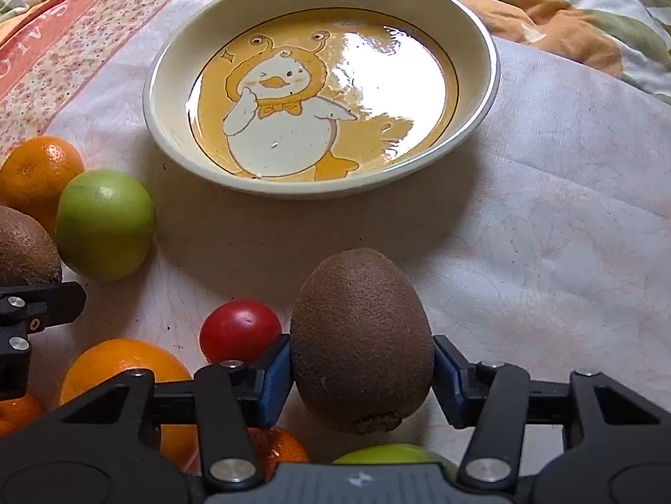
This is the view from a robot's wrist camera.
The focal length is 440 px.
Question: From the camera's view, is the claim 'the kiwi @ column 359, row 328 is not left of the red tomato @ column 240, row 331' mistaken?
Answer: No

Question: Suppose the picture is reflected across a vertical line. Would the kiwi then sit to the right or left of the red tomato @ column 240, row 331?
Answer: Left

